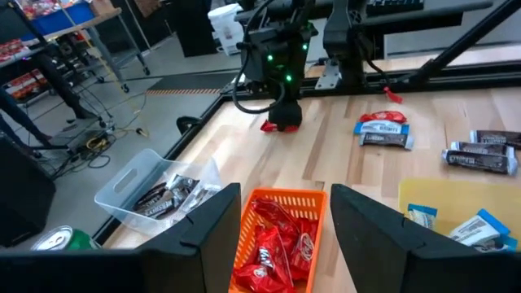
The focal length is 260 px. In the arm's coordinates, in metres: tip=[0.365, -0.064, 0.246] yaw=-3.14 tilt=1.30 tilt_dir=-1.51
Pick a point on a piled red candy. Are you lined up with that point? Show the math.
Piled red candy: pixel (278, 264)
Spot straight below the gripper: below the picture
Error right in the picture ≈ -0.042 m
Error up in the picture ≈ 0.100 m
Picture right, in the arm's axes = (cos(yaw), sin(yaw)) = (cos(-3.14), sin(-3.14)) = (-1.000, -0.002)
Picture up, in the arm's axes = (-sin(yaw), cos(yaw)) = (0.002, -1.000)
Move = error right × picture right + error up × picture up = -0.042 × (-1.000, -0.002) + 0.100 × (0.002, -1.000) = (0.042, -0.100) m
New position = tip + move = (0.365, -0.064) + (0.042, -0.100) = (0.407, -0.164) m
Distance to move = √(0.042² + (-0.100)²) = 0.108 m
Lined up (within 0.02 m)? 0.108 ≥ 0.02, so no
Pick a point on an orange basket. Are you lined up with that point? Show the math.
Orange basket: pixel (304, 203)
Spot straight below the gripper: below the picture
Error right in the picture ≈ 0.002 m
Error up in the picture ≈ 0.183 m
Picture right, in the arm's axes = (cos(yaw), sin(yaw)) = (cos(-3.14), sin(-3.14)) = (-1.000, -0.002)
Picture up, in the arm's axes = (-sin(yaw), cos(yaw)) = (0.002, -1.000)
Move = error right × picture right + error up × picture up = 0.002 × (-1.000, -0.002) + 0.183 × (0.002, -1.000) = (-0.002, -0.183) m
New position = tip + move = (0.365, -0.064) + (-0.002, -0.183) = (0.363, -0.247) m
Distance to move = √((-0.002)² + (-0.183)²) = 0.183 m
Lined up (within 0.02 m)? 0.183 ≥ 0.02, so no
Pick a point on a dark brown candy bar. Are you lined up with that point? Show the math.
Dark brown candy bar: pixel (395, 139)
Spot straight below the gripper: below the picture
Error right in the picture ≈ 0.177 m
Error up in the picture ≈ 0.310 m
Picture right, in the arm's axes = (cos(yaw), sin(yaw)) = (cos(-3.14), sin(-3.14)) = (-1.000, -0.002)
Picture up, in the arm's axes = (-sin(yaw), cos(yaw)) = (0.002, -1.000)
Move = error right × picture right + error up × picture up = 0.177 × (-1.000, -0.002) + 0.310 × (0.002, -1.000) = (-0.176, -0.310) m
New position = tip + move = (0.365, -0.064) + (-0.176, -0.310) = (0.189, -0.374) m
Distance to move = √((-0.176)² + (-0.310)²) = 0.356 m
Lined up (within 0.02 m)? 0.356 ≥ 0.02, so no
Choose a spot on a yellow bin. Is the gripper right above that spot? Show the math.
Yellow bin: pixel (458, 198)
Spot straight below the gripper: below the picture
Error right in the picture ≈ 0.187 m
Error up in the picture ≈ 0.146 m
Picture right, in the arm's axes = (cos(yaw), sin(yaw)) = (cos(-3.14), sin(-3.14)) = (-1.000, -0.002)
Picture up, in the arm's axes = (-sin(yaw), cos(yaw)) = (0.002, -1.000)
Move = error right × picture right + error up × picture up = 0.187 × (-1.000, -0.002) + 0.146 × (0.002, -1.000) = (-0.187, -0.146) m
New position = tip + move = (0.365, -0.064) + (-0.187, -0.146) = (0.178, -0.210) m
Distance to move = √((-0.187)² + (-0.146)²) = 0.237 m
Lined up (within 0.02 m)? 0.237 ≥ 0.02, so no
